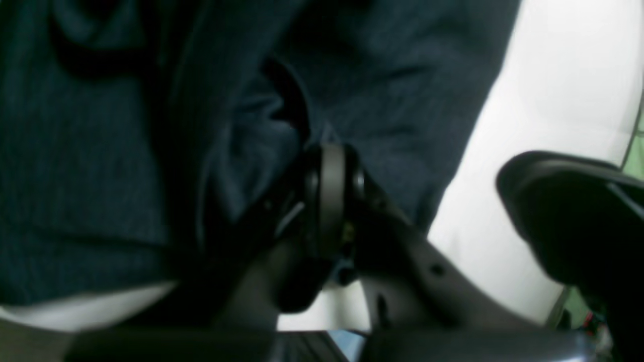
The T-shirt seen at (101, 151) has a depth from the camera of 9.8 cm.
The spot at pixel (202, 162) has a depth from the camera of 10.8 cm.
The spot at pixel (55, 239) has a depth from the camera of 9.6 cm.
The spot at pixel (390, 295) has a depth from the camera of 7.4 cm.
